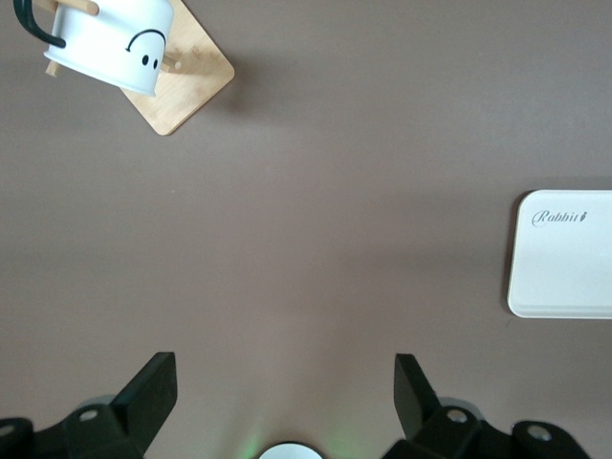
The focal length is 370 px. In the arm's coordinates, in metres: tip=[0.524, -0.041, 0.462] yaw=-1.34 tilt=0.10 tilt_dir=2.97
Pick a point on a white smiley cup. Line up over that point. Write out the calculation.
White smiley cup: pixel (116, 47)
Spot straight below the gripper: (313, 220)
Error right in the picture ≈ -0.159 m
Error up in the picture ≈ 0.194 m
Picture right, in the arm's axes = (cos(yaw), sin(yaw)) = (cos(-1.34), sin(-1.34)) = (0.229, -0.973)
Picture up, in the arm's axes = (-sin(yaw), cos(yaw)) = (0.973, 0.229)
Move = error right · picture right + error up · picture up = -0.159 · (0.229, -0.973) + 0.194 · (0.973, 0.229) = (0.152, 0.199) m
Target = tip + move = (0.524, -0.041) + (0.152, 0.199) = (0.676, 0.158) m
Length of the move = √(0.152² + 0.199²) = 0.250 m
Lined up before the move (within 0.02 m)? 0.250 ≥ 0.02, so no
